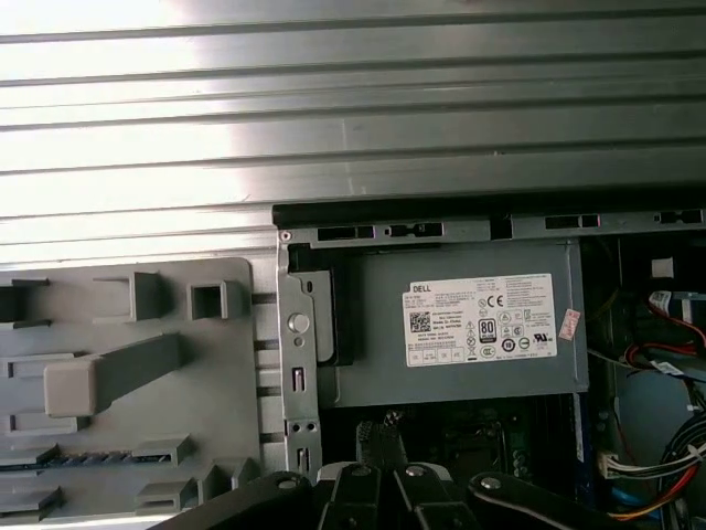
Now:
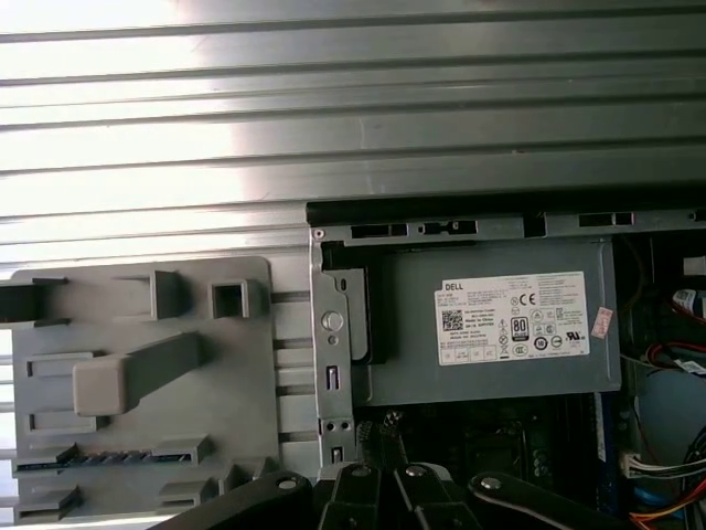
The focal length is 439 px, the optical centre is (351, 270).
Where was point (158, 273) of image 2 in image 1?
[137, 274]
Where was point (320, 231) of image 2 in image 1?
[287, 233]
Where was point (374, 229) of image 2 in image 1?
[340, 231]
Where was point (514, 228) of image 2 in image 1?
[481, 230]
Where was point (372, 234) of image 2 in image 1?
[338, 236]
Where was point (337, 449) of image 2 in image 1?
[302, 450]
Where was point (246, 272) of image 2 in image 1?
[225, 273]
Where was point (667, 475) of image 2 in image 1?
[645, 475]
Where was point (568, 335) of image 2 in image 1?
[536, 336]
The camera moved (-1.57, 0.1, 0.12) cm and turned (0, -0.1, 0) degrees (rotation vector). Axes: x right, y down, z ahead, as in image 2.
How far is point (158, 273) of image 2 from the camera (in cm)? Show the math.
Same point in image 1: (137, 274)
Lens distortion: small
Without the rotation = (137, 274) rotated by (0, 0.1, 0) degrees = (138, 274)
Parallax in x = 138 - 158 = -20 px
Pixels from centre = 138 - 351 = -213 px
Depth = (focal length × move right - pixels from centre × move ahead) / parallax = (439 × (-1.57) - (-213) × 0.12) / (-20) = (-689.23 - (-25.56)) / (-20) = -663.67 / (-20) = 33.2 cm
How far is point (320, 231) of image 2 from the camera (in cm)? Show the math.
Same point in image 1: (287, 233)
Lens distortion: small
Without the rotation = (287, 233) rotated by (0, 0.1, 0) degrees = (288, 233)
Parallax in x = 288 - 320 = -32 px
Pixels from centre = 288 - 351 = -63 px
Depth = (focal length × move right - pixels from centre × move ahead) / parallax = (439 × (-1.57) - (-63) × 0.12) / (-32) = (-689.23 - (-7.56)) / (-32) = -681.67 / (-32) = 21.3 cm
